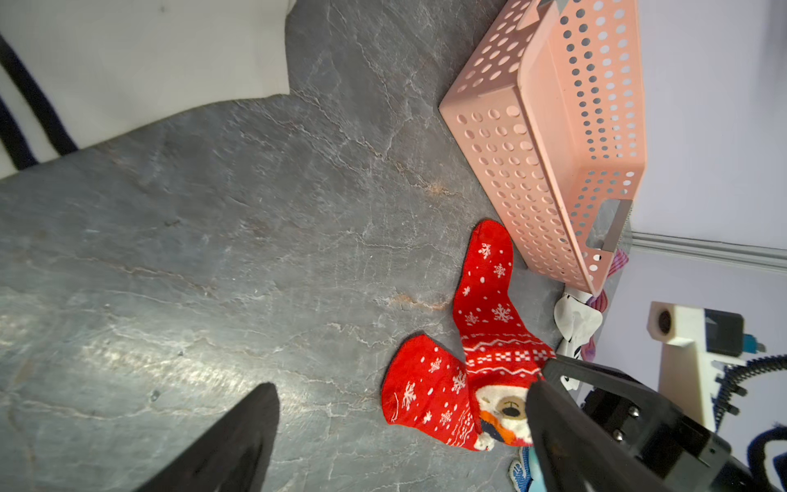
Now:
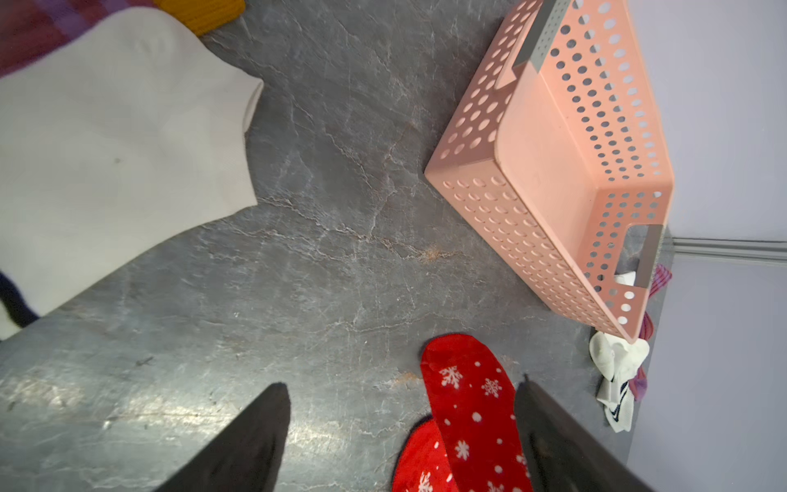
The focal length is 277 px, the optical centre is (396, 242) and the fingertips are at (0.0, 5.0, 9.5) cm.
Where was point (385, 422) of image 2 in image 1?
[380, 335]
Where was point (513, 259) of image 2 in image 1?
[505, 208]
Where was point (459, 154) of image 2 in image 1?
[478, 86]
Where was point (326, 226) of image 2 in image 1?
[348, 134]
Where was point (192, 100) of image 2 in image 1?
out of view
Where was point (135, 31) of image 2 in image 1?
out of view
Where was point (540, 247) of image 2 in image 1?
[535, 190]
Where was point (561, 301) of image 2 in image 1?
[540, 254]
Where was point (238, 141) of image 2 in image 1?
[281, 23]
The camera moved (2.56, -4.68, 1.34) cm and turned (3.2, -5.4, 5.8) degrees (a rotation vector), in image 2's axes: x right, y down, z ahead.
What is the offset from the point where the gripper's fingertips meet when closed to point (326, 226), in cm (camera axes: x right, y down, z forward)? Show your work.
In image 1: (348, 134)
Lens distortion: small, but non-square pixels can throw off triangulation
Estimated depth ~ 18.8 cm
Right of the camera = (x - centre x) * depth / focal length = (326 - 396) * 18.8 / 277 = -4.8 cm
Down from the camera = (y - centre y) * depth / focal length = (226 - 242) * 18.8 / 277 = -1.1 cm
From the fingertips = (right, down, depth) - fingertips = (-4.8, -1.1, 18.8) - (0.0, 5.0, 9.5) = (-4.8, -6.1, 9.3) cm
Between the fingers? no
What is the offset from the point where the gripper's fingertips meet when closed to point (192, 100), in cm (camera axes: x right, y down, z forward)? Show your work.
In image 1: out of view, so can't triangulate
Estimated depth ~ 14.4 cm
Right of the camera ~ -10.7 cm
Down from the camera ~ -6.9 cm
From the fingertips = (right, down, depth) - fingertips = (-10.7, -6.9, 14.4) - (0.0, 5.0, 9.5) = (-10.7, -11.9, 4.9) cm
Between the fingers? no
